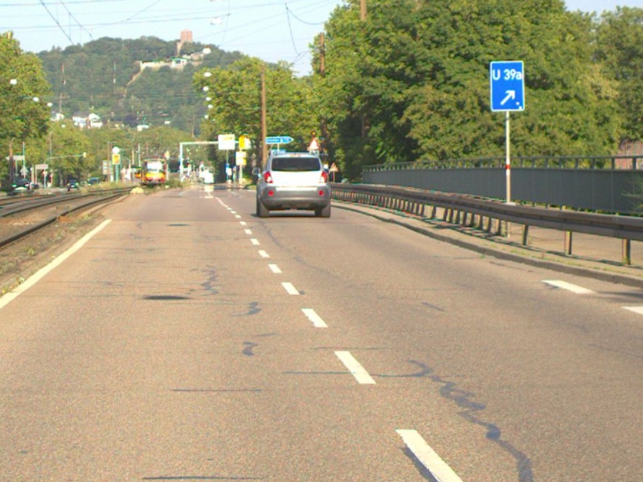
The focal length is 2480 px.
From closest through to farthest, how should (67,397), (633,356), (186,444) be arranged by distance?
(186,444), (67,397), (633,356)

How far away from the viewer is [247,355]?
19.8 m

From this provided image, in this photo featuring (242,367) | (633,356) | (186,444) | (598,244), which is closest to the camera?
(186,444)

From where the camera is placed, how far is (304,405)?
15841mm

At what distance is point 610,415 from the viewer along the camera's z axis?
15222mm

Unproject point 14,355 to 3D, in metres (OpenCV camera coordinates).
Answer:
(-2.42, 0.90, 19.50)

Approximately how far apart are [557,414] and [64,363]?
494cm

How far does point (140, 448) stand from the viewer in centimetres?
1332

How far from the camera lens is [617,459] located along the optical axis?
13060 millimetres

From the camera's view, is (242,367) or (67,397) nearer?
(67,397)

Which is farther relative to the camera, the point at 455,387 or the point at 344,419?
the point at 455,387

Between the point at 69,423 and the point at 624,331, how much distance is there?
8.95 meters

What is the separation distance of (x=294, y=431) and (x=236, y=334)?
776 centimetres

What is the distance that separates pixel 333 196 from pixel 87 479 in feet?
167

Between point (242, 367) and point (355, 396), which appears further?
point (242, 367)

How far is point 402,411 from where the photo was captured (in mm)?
15432

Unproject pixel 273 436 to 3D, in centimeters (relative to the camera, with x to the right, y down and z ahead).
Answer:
(-27, 110, 1402)

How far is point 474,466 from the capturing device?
41.4ft

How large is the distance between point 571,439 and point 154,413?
2700 millimetres

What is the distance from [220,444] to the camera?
13617mm

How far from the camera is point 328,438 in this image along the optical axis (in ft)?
45.5

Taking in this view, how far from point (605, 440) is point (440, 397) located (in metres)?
2.57

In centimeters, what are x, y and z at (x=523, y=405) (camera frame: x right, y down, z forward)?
(128, 104, 1583)
